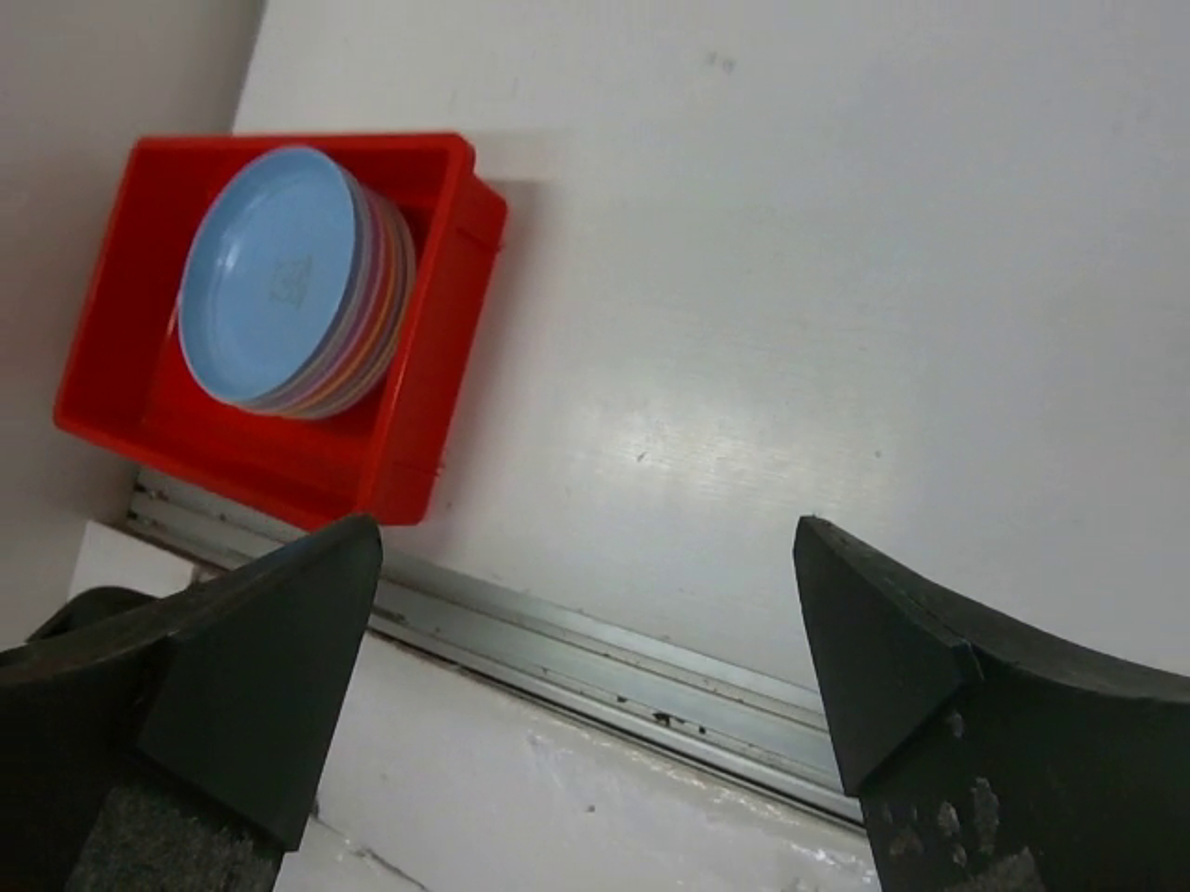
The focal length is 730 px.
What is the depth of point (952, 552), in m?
0.380
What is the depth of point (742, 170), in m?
0.473
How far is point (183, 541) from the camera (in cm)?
71.0
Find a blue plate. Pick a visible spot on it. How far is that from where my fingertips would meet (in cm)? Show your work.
Where the fingertips would meet: at (583, 534), depth: about 14.9 cm
Blue plate: at (266, 277), depth: about 57.1 cm
Ahead = object depth - fingertip depth = 57.1 - 14.9 = 42.2 cm
Right of the fingertips: about -26.6 cm
Down from the fingertips: about -14.8 cm
Straight-line distance = sqrt(ahead^2 + right^2 + down^2) = sqrt(42.2^2 + (-26.6)^2 + (-14.8)^2) = 52.0 cm
